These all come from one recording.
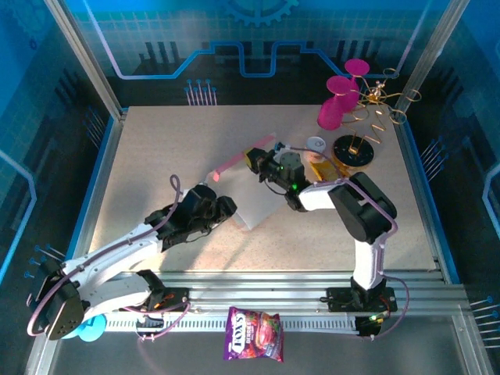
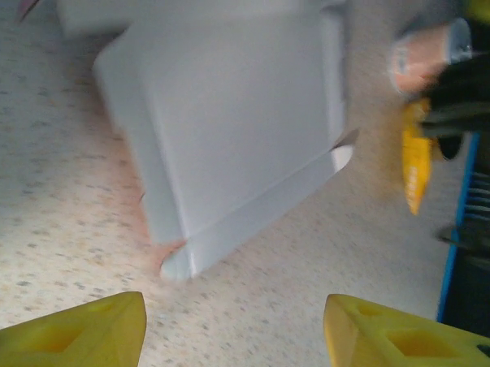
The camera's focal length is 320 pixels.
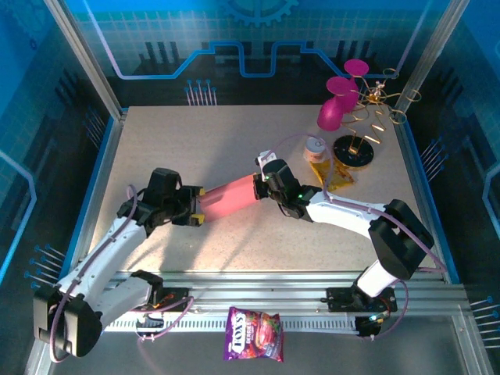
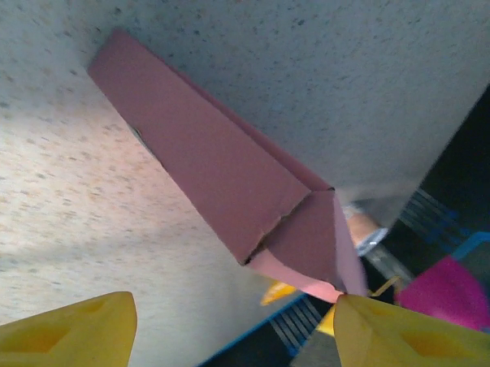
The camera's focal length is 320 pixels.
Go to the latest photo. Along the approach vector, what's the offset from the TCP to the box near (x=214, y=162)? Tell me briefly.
Along the tool axis, the box near (x=214, y=162) sits beyond the tool tip by 3.1 centimeters.
